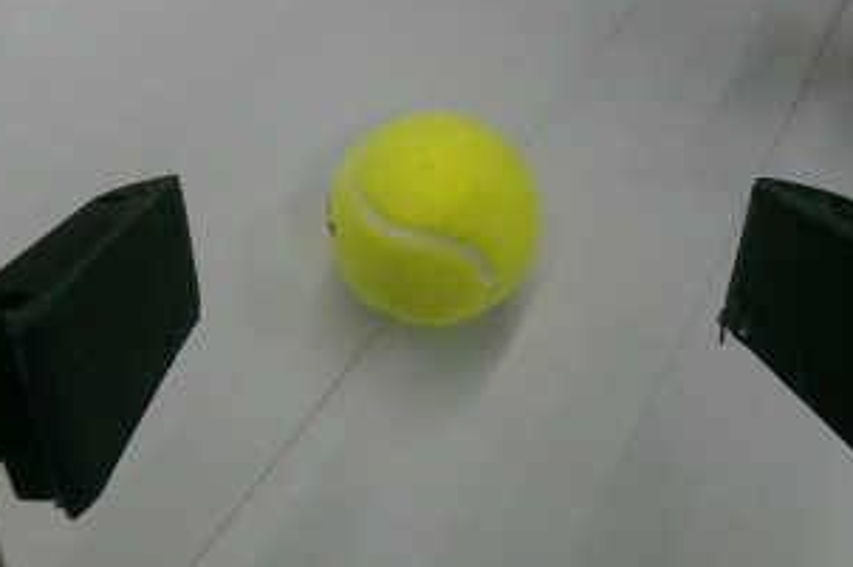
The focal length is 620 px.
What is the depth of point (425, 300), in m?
0.18
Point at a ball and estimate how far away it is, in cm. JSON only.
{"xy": [433, 218], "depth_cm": 16.6}
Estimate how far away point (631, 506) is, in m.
0.20
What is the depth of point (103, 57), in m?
0.24
